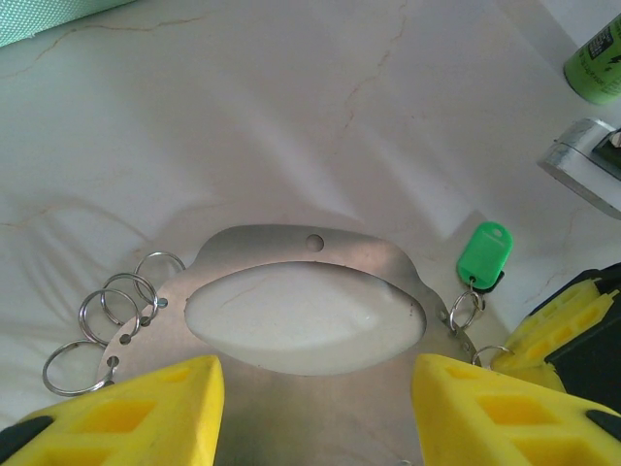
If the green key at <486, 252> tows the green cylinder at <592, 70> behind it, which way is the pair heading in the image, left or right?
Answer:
Left
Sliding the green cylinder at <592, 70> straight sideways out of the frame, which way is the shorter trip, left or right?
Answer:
Right
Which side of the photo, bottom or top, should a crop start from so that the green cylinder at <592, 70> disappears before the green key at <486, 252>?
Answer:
Top
